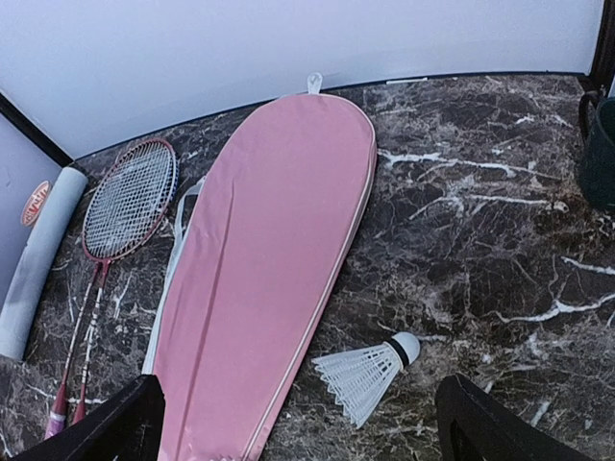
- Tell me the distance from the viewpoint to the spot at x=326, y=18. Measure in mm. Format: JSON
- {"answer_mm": 386}
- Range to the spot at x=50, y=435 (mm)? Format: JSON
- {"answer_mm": 299}
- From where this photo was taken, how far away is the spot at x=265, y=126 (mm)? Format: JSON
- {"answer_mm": 428}
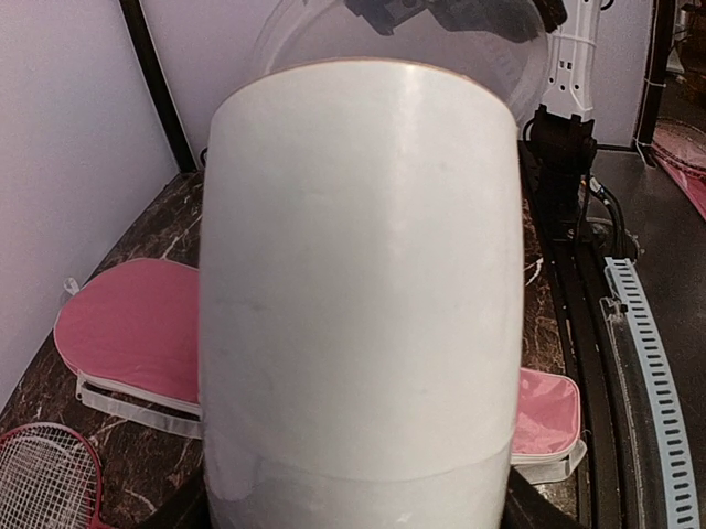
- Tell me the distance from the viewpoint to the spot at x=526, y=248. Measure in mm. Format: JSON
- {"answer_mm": 452}
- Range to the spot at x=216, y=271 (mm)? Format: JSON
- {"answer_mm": 53}
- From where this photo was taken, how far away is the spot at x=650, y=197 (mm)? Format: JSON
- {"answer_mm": 476}
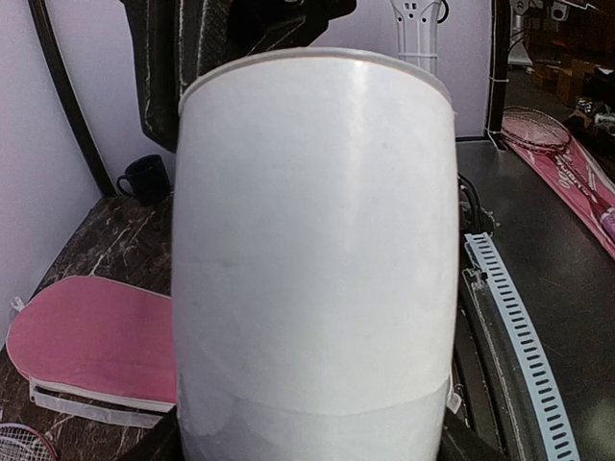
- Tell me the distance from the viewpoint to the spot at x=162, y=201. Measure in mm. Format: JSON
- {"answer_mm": 685}
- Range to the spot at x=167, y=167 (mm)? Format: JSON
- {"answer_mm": 788}
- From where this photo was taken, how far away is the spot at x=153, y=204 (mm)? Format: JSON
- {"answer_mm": 683}
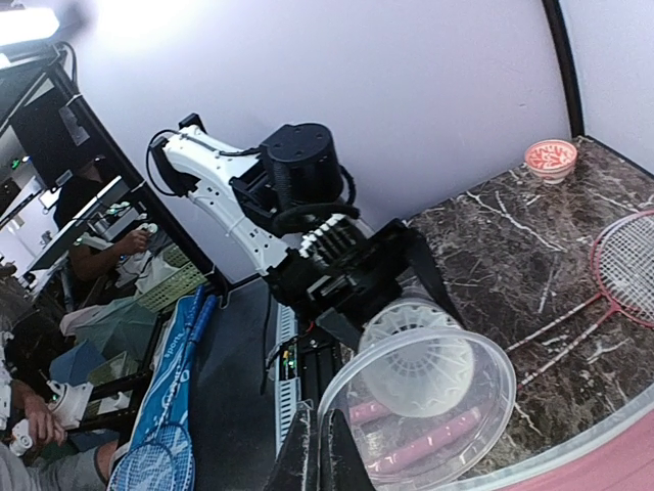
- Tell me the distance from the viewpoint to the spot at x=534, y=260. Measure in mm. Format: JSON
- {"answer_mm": 511}
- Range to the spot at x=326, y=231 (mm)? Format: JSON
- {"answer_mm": 211}
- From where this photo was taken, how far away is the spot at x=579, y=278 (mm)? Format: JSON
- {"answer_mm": 438}
